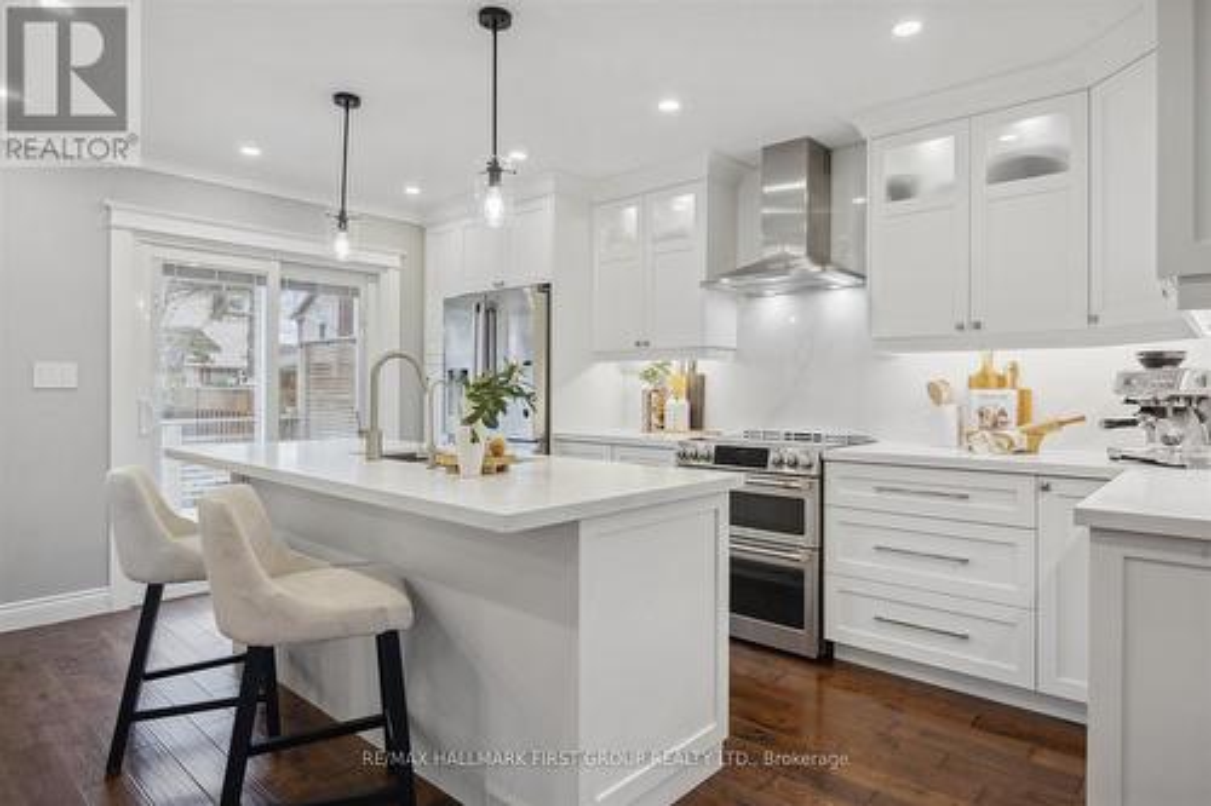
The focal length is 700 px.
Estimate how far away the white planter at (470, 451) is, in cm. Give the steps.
Edges: (469, 425), (469, 477)
True span ~ 15.9 cm
Span in pixels = 477 - 425 = 52 px
Distance from the camera = focal length * true span / span in pixels = 700 * 15.9 / 52 = 214.0 cm
